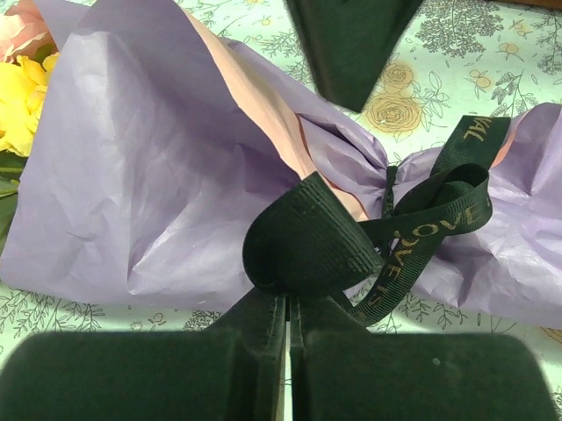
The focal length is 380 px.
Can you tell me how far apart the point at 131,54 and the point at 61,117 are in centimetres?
4.1

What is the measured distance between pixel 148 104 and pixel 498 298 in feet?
0.589

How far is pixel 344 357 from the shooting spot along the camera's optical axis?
32mm

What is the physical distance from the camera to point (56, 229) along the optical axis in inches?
7.05

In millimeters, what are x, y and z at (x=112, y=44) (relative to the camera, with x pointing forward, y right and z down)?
(164, -72, -71)

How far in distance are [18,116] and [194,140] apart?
0.115 metres

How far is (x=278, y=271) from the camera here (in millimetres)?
92

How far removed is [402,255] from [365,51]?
0.087 metres

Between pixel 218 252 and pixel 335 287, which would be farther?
pixel 218 252

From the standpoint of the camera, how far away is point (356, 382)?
0.031 meters

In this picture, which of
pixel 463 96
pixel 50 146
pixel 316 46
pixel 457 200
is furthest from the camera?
pixel 463 96

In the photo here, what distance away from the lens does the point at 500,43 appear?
0.308 meters

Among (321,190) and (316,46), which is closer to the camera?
(321,190)

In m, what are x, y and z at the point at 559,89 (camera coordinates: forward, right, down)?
(0.276, 0.212, -0.092)

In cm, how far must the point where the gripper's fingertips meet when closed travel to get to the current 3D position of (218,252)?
5.2

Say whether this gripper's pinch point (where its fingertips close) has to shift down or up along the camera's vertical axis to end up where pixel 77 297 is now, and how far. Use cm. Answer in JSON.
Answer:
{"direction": "down", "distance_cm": 2.3}

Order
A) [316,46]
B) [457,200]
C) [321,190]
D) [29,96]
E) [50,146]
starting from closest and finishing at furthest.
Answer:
[321,190] < [316,46] < [457,200] < [50,146] < [29,96]

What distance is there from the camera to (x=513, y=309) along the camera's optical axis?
157 millimetres

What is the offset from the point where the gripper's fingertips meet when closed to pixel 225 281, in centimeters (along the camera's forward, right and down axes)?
(3.9, -3.2, 1.5)

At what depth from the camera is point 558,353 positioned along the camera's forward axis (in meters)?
0.191

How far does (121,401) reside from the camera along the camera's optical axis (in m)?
0.030

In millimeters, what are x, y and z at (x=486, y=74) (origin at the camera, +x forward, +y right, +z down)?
(293, 164, -108)

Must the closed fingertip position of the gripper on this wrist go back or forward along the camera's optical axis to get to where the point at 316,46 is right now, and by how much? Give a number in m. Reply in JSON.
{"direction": "back", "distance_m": 0.028}

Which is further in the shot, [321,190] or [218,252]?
[218,252]

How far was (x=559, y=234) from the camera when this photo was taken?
16.9 centimetres

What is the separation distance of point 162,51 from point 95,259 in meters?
0.099

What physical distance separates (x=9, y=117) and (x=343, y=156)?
0.641ft
